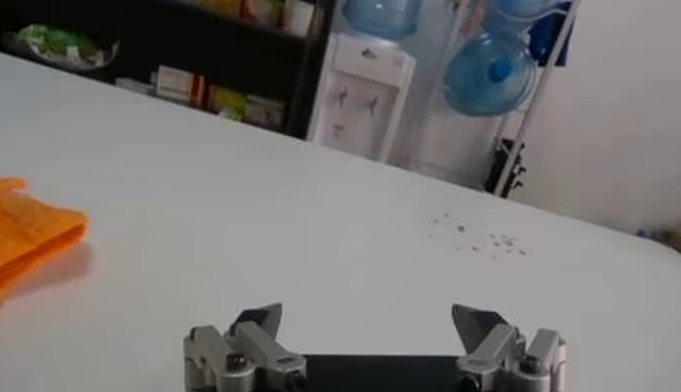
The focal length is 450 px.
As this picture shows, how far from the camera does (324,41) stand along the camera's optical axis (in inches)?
65.89

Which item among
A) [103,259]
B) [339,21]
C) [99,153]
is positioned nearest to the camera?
[103,259]

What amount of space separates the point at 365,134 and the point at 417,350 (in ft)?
4.339

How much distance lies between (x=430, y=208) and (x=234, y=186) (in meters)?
0.231

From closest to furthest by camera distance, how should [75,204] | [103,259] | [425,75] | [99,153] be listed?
[103,259] → [75,204] → [99,153] → [425,75]

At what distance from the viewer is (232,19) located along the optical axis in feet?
5.157

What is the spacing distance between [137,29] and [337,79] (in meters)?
0.929

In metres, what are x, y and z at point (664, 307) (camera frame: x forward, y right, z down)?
(0.457, 0.338, 0.116)

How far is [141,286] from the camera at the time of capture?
289mm

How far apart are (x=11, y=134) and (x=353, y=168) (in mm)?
368

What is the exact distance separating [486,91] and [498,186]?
0.370 m

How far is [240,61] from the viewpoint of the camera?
6.039 ft

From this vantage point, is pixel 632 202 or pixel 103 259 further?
pixel 632 202

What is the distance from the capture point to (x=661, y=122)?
1.770 meters

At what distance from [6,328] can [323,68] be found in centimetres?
134.8

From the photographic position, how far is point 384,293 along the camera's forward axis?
0.351 m

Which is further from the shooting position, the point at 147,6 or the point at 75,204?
the point at 147,6

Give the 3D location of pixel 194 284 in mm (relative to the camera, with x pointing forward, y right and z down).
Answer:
(305, -99, 60)

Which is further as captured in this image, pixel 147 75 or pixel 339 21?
pixel 147 75

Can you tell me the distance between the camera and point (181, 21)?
5.950ft

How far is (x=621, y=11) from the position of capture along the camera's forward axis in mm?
1640

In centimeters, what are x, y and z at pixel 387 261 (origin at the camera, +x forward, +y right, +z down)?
(39.9, 4.2, 5.8)

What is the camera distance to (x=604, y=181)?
188.4 cm
